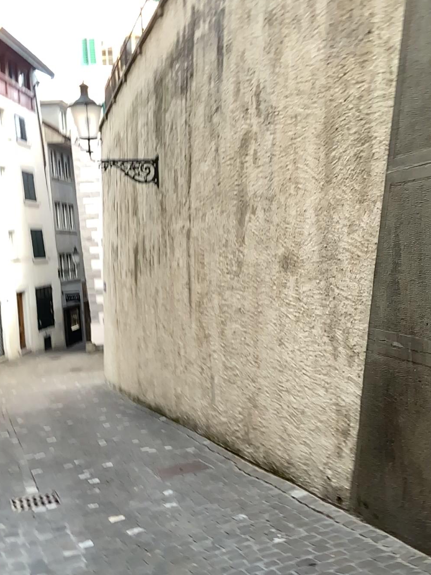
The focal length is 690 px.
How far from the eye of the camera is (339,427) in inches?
170

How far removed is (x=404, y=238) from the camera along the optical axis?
3403mm

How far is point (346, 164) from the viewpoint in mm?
4110

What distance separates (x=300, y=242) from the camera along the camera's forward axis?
483 cm

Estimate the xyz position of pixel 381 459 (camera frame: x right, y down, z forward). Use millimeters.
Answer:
(948, 979, 3870)

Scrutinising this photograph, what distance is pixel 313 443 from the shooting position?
15.6ft

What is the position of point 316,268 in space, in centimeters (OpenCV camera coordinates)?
(68, -13, 459)

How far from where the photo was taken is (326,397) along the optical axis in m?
4.49

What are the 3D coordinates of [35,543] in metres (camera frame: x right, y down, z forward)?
(-1.13, 1.61, 4.34)

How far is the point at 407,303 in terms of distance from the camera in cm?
342

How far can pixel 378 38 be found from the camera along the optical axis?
3690mm

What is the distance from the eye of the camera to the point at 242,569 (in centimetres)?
358
